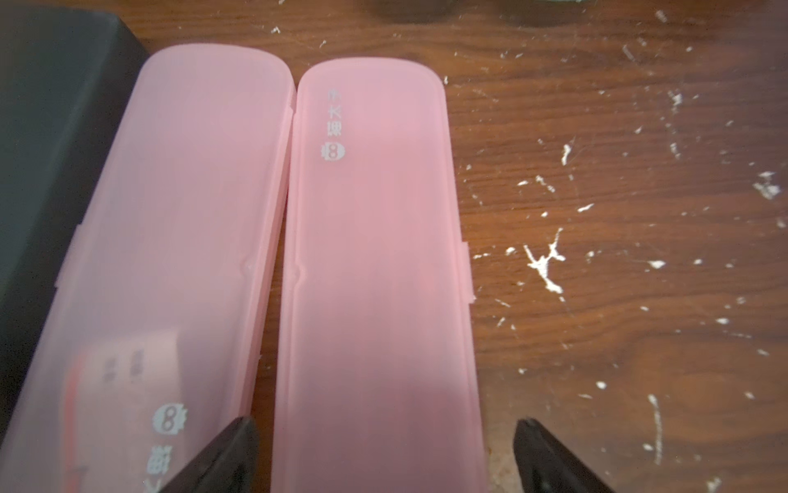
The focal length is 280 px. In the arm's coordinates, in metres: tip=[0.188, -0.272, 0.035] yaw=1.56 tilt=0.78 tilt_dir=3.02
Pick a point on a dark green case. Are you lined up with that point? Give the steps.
Dark green case: pixel (72, 57)
Where the gripper would land if lowered vertically: (393, 419)
Offset right in the picture ≈ -0.143 m
Offset up in the picture ≈ 0.140 m
Picture right, in the arm's axes = (cos(yaw), sin(yaw)) = (cos(1.56), sin(1.56)) = (0.011, 1.000)
Picture up, in the arm's axes = (-sin(yaw), cos(yaw)) = (-1.000, 0.011)
Move = offset right * picture right + offset up * picture up = -0.143 * (0.011, 1.000) + 0.140 * (-1.000, 0.011) = (-0.142, -0.141) m
Goal = tip + move = (0.188, -0.272) + (-0.142, -0.141) = (0.046, -0.413) m
Length of the move = sqrt((-0.142)^2 + (-0.141)^2) = 0.200 m
Lined up (within 0.02 m)? 0.200 >= 0.02, so no
